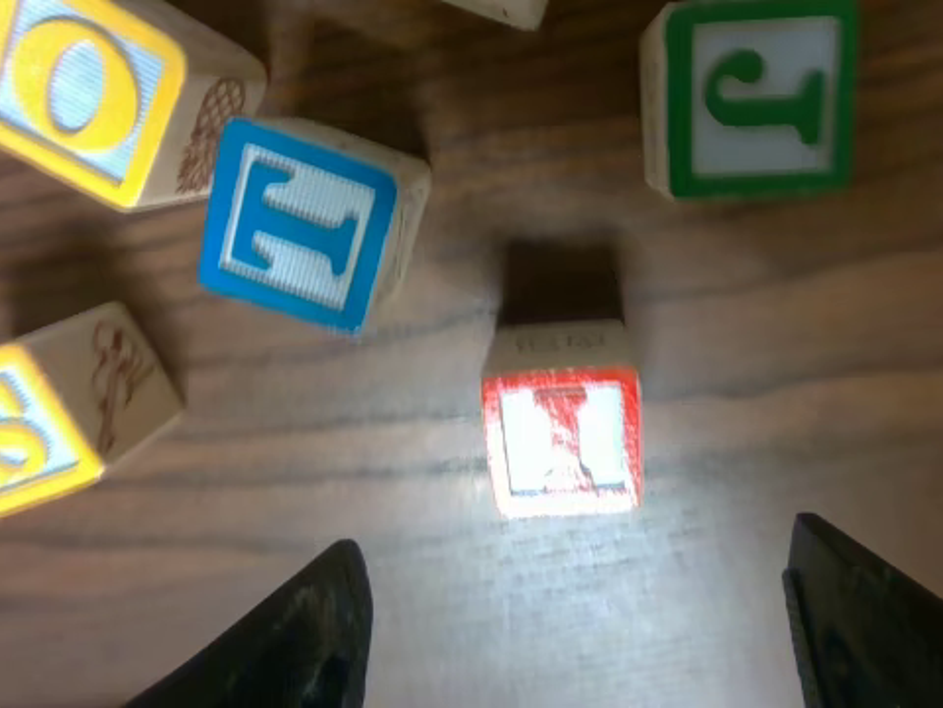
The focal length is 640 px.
(1) How far must you still advance to be level with the block @ 61,400?
Solution: 3.2 centimeters
(2) Left/right offset of the block @ 61,400 with respect to the end effector?
Solution: 9.4 centimeters to the left
(3) How far are you from the wooden cube @ 558,372? Measure from the fingertips.
Solution: 3.8 centimeters
